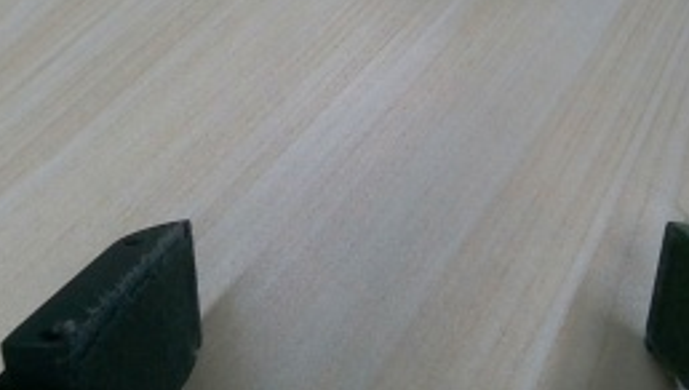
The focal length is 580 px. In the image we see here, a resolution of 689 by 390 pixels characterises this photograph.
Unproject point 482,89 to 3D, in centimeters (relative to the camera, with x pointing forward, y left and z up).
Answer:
(13.0, -3.1, 2.4)

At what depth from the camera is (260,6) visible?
0.146 m

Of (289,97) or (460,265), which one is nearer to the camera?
(460,265)

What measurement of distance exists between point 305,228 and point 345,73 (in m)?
0.040

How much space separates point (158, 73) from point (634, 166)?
0.350ft

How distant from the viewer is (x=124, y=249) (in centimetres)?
8.0

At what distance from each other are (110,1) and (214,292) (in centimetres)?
8.5

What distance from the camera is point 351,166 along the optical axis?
0.121m

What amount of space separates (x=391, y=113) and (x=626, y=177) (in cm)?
5.1

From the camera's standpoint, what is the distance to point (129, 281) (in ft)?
0.237

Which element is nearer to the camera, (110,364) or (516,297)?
(110,364)

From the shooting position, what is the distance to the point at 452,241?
11.2cm

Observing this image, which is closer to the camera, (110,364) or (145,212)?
(110,364)

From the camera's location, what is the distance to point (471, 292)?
0.348 ft

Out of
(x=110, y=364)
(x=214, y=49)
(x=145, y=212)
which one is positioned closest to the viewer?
(x=110, y=364)

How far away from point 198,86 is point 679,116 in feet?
0.351

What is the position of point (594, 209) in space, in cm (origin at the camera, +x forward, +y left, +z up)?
(11.3, -5.0, -0.3)

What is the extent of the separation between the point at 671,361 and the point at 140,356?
8.1 cm

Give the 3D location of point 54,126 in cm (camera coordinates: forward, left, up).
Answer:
(13.0, 6.3, 1.5)

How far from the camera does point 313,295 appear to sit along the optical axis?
0.107 m

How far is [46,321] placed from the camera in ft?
0.206

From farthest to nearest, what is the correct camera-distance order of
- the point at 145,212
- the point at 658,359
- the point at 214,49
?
the point at 214,49 > the point at 145,212 > the point at 658,359

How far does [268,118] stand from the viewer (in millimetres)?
128
